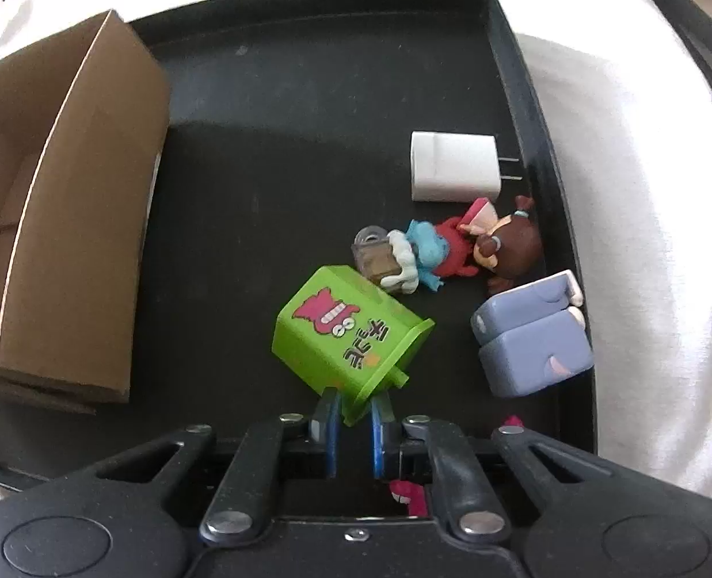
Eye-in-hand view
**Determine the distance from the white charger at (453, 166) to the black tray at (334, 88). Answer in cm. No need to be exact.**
Just about 10 centimeters.

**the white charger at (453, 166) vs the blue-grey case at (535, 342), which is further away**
Probably the white charger.

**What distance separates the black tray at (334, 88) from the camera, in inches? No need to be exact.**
It's about 10 inches away.

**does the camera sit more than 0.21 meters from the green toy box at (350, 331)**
No.

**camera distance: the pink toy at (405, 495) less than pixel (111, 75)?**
Yes.

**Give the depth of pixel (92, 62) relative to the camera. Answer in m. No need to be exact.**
0.15 meters from the camera.

